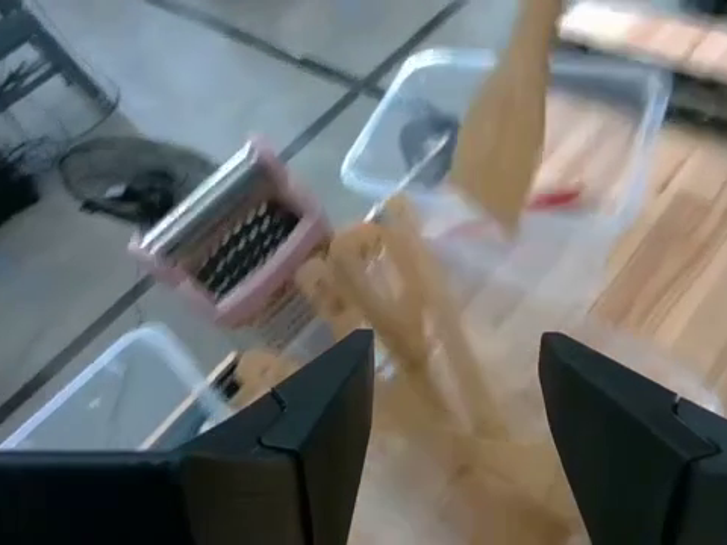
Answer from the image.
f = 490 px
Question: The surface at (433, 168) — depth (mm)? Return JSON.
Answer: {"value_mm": 606}

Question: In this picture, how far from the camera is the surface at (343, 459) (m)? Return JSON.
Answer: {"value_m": 0.081}

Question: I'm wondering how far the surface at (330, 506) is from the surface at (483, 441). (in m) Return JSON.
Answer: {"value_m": 0.308}

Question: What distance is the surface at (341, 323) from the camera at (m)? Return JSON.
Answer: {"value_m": 0.341}

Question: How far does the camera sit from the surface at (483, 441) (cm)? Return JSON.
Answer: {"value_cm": 35.4}

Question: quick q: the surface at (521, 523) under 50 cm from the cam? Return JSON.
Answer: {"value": true}

